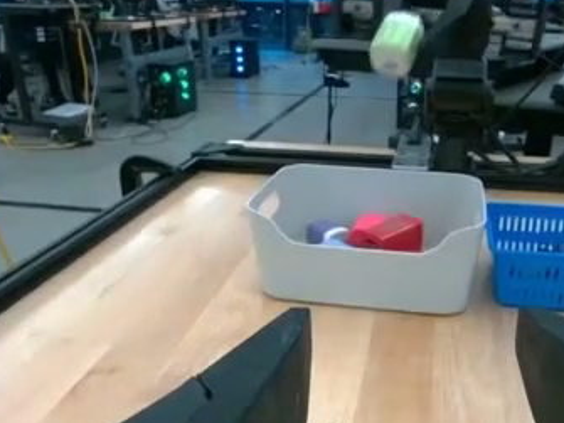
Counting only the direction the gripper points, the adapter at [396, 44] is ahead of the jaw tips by 13.0 inches.
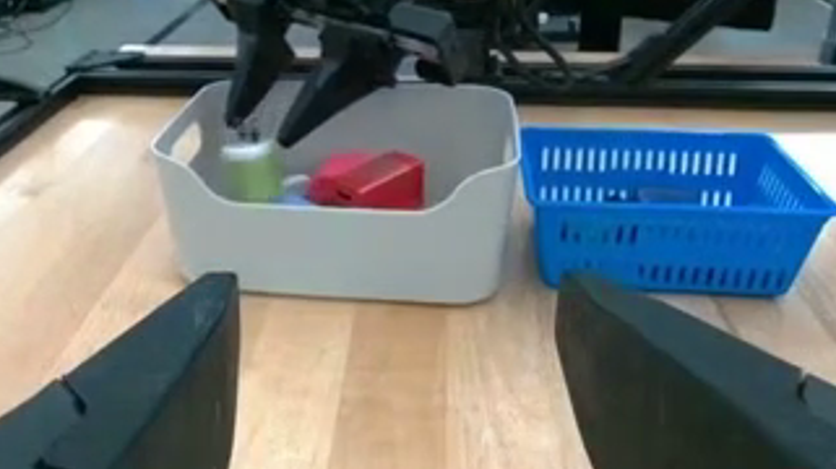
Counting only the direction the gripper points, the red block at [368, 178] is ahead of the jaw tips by 14.4 inches.
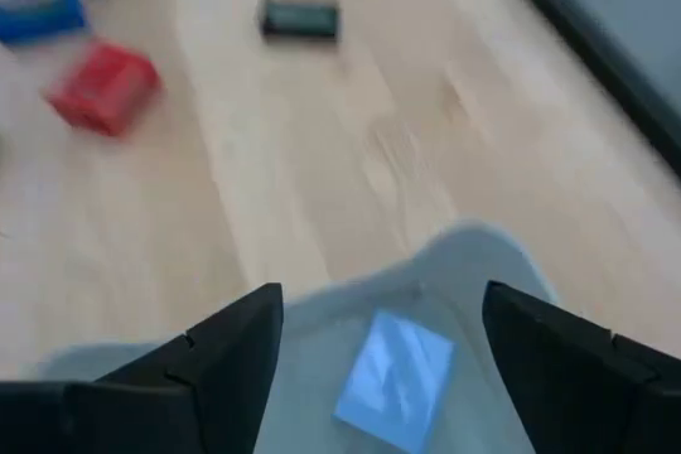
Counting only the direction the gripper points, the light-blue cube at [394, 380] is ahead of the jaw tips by 2.2 inches.
